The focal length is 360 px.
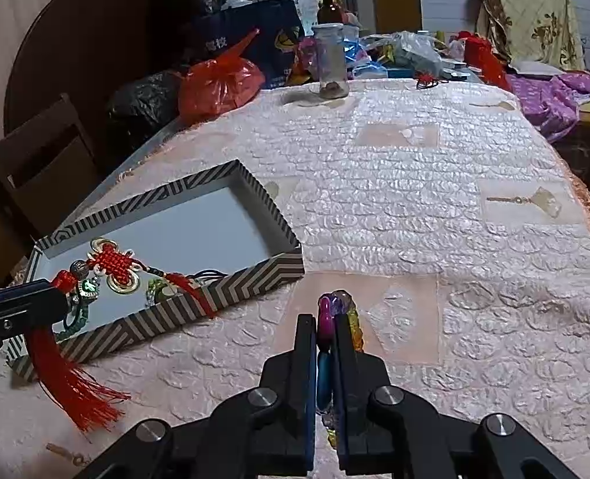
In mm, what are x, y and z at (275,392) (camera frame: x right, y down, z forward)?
(-5, 38, 84)

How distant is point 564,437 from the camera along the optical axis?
169mm

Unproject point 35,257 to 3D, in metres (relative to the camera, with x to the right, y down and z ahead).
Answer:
(-0.367, 0.026, 0.409)

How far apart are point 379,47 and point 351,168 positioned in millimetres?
612

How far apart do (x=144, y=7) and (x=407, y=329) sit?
5.558 ft

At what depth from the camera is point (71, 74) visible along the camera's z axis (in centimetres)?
97.9

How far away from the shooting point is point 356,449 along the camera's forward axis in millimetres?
67

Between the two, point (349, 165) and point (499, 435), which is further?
point (349, 165)

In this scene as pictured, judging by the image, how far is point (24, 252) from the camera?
2.447 feet

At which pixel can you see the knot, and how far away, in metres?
[113,265], 0.198 metres

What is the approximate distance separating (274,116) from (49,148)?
2.234 feet

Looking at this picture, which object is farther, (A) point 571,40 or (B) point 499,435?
(A) point 571,40

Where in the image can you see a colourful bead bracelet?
(325, 313)

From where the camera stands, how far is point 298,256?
12.99 inches

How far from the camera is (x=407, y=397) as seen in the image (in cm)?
7.8

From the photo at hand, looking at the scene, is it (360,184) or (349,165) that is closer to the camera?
(360,184)

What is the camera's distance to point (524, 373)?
0.220 meters

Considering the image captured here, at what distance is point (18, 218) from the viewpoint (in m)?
0.710

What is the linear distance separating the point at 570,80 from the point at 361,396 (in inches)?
105.25

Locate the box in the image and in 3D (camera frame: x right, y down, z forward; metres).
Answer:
(217, 288), at (-0.069, 0.043, 0.311)
